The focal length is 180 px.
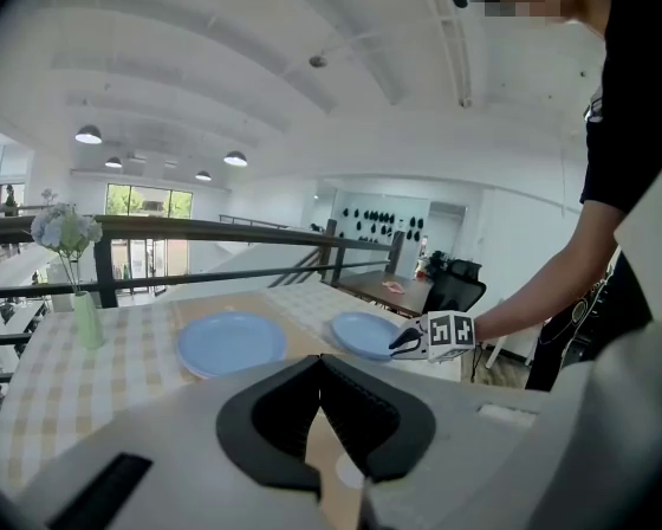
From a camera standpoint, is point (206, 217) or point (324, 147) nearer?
point (324, 147)

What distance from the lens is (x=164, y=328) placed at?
1.130ft

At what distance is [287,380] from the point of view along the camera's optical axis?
0.070 m

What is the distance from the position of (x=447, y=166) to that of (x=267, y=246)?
3002 millimetres

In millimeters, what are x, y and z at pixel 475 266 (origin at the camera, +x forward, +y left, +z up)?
(1363, -1288, -16)

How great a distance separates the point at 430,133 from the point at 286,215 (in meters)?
3.478

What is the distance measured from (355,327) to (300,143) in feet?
14.073

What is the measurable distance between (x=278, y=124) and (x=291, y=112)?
0.502 metres

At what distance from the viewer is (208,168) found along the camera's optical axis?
14.326 ft

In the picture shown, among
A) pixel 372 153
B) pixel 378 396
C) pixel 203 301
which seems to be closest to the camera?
pixel 378 396

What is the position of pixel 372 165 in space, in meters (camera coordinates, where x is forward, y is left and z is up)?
(2.913, -0.759, 1.774)

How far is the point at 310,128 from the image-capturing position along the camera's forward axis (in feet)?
11.087

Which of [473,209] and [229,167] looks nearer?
[473,209]

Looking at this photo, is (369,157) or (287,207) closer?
(369,157)

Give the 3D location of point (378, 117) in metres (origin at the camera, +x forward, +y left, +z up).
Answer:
(2.662, -0.896, 2.661)

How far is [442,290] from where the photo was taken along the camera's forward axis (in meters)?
1.520

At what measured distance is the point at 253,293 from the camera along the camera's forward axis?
27.43 inches

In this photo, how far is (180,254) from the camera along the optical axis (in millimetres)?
3231

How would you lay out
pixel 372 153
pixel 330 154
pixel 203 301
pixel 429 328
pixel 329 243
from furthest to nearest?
pixel 330 154 > pixel 372 153 > pixel 329 243 > pixel 203 301 > pixel 429 328

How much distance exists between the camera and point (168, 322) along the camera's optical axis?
14.60 inches

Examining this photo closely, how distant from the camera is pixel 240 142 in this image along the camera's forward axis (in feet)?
12.395

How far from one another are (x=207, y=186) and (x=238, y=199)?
1.079 m

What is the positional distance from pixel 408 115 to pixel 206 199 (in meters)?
5.633
